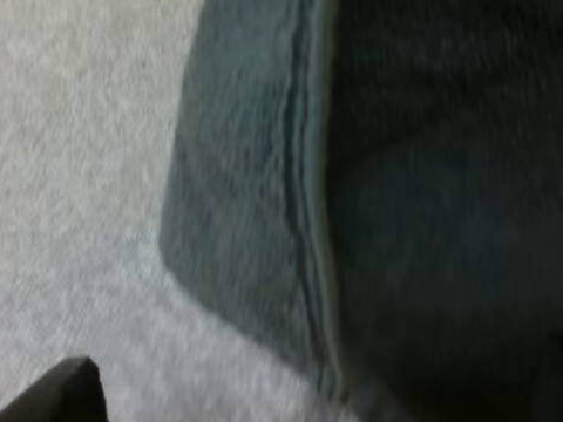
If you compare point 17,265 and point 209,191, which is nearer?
point 209,191

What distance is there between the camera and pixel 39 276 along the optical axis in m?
0.27

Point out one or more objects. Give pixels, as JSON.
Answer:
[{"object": "towel", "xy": [462, 160]}]

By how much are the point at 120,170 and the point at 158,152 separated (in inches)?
0.66

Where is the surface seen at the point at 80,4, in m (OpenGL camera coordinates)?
(-0.085, 0.088, -0.307)

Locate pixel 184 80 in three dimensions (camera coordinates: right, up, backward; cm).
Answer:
(-3.7, 5.1, -27.8)

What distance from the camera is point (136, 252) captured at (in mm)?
266

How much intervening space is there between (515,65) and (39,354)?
191 mm

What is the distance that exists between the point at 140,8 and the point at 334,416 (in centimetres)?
18.2

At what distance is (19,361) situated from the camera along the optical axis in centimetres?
26.4

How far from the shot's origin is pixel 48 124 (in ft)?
0.96

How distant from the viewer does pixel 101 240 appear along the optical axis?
271 mm

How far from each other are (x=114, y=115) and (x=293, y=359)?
0.13 meters

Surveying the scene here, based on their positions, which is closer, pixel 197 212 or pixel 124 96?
pixel 197 212

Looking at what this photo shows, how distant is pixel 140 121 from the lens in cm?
28.3

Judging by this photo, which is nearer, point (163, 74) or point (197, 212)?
point (197, 212)

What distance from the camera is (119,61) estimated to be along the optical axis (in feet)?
0.96

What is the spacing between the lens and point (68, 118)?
291 millimetres
